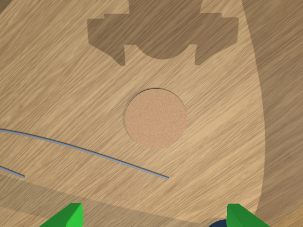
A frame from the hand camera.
> What's the straight-line gap from fingertip to the coaster at (156, 119)?
A: 21.3 centimetres B: 197.7 centimetres C: 44.8 centimetres D: 94.1 centimetres
A
